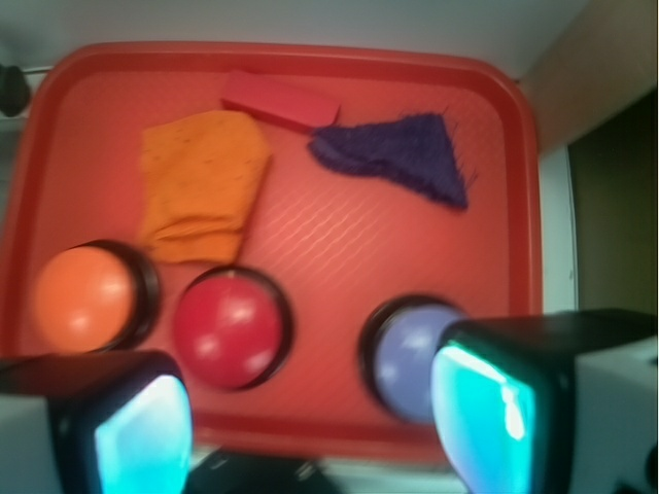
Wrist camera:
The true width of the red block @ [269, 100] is 3 cm.
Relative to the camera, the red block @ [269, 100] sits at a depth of 26 cm.
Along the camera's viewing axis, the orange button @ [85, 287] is 22 cm out.
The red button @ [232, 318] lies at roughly 22 cm from the camera.
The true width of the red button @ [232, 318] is 8 cm.
